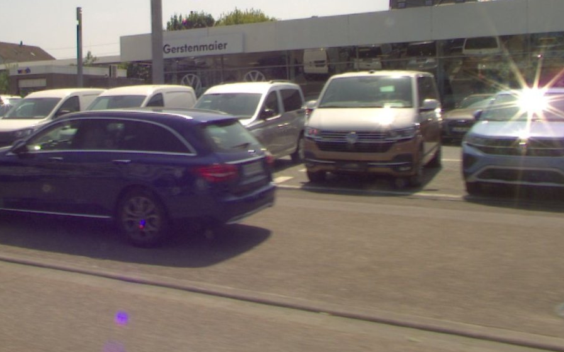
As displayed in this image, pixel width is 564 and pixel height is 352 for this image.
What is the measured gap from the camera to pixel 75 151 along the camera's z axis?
23.4 feet

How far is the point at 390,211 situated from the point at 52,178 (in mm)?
4546

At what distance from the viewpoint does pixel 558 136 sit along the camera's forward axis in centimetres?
928

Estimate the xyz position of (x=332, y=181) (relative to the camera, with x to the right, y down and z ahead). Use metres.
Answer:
(0.85, 0.09, 11.63)

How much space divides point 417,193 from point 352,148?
1.19 metres

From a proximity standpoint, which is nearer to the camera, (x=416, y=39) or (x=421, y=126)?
(x=421, y=126)

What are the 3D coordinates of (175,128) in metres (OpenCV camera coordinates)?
(-1.17, -0.49, 6.68)

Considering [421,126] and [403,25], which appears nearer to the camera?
[421,126]

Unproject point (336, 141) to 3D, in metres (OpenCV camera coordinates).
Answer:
(0.85, -0.56, 10.62)

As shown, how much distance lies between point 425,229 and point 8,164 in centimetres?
517

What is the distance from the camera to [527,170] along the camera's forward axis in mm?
9239

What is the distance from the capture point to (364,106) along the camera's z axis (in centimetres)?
1104

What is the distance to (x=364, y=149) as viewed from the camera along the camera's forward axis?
10.3m

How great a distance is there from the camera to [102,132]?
697 cm

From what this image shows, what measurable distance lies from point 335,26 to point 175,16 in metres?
55.6

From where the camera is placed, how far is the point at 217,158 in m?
6.48

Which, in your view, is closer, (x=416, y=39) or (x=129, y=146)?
(x=129, y=146)

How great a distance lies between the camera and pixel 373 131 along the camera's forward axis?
1037 cm

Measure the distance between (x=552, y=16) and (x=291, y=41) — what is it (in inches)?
344

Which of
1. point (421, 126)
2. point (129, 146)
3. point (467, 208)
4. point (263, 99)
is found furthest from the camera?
point (263, 99)

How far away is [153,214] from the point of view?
22.0ft

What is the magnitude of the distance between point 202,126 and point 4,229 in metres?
3.06

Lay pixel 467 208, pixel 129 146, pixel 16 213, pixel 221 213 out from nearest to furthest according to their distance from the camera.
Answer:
pixel 221 213 → pixel 16 213 → pixel 129 146 → pixel 467 208
